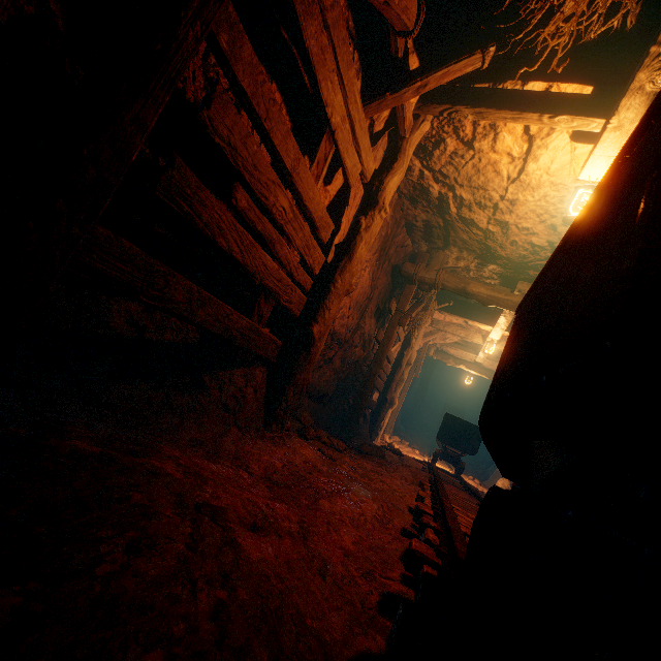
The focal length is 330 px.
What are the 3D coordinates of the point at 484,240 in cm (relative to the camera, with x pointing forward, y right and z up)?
(598, 279, 164)

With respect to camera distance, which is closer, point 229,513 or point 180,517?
point 180,517

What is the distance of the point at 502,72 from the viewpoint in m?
3.22

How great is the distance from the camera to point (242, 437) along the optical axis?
2971mm

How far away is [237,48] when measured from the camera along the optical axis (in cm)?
181

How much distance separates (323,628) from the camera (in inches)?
47.7

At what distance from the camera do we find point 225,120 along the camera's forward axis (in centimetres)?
192

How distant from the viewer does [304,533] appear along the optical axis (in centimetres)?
186

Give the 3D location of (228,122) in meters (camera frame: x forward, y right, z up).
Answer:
(1.94, -0.60, 1.22)

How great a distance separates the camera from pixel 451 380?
23.1 metres

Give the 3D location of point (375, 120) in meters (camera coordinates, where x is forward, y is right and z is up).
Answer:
(3.74, 0.51, 2.38)

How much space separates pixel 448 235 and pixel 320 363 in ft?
11.9

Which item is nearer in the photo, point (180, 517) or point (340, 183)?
point (180, 517)

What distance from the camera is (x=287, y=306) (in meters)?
3.25

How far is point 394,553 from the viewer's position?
2338mm

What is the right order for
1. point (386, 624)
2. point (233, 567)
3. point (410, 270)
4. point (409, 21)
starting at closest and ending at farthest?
point (233, 567)
point (386, 624)
point (409, 21)
point (410, 270)

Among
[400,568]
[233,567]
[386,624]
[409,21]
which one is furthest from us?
[409,21]

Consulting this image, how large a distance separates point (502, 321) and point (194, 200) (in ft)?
25.9

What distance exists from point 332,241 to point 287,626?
3634mm

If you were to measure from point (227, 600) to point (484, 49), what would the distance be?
4356mm

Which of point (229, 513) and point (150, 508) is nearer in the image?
point (150, 508)

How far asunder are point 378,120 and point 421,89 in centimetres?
62

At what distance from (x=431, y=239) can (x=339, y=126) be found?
15.0 feet
